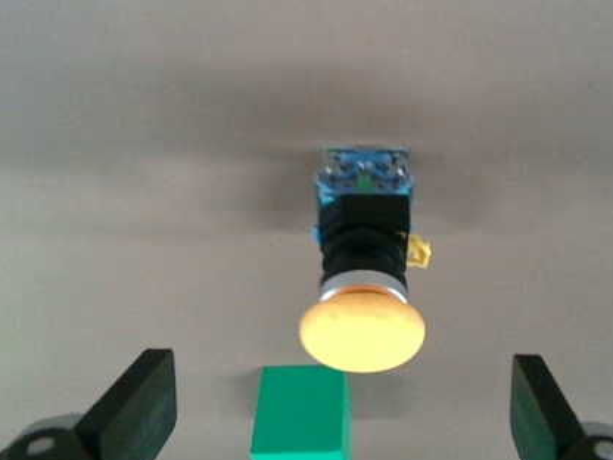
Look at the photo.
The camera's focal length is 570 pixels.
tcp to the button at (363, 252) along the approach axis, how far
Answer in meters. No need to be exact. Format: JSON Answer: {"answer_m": 0.03}
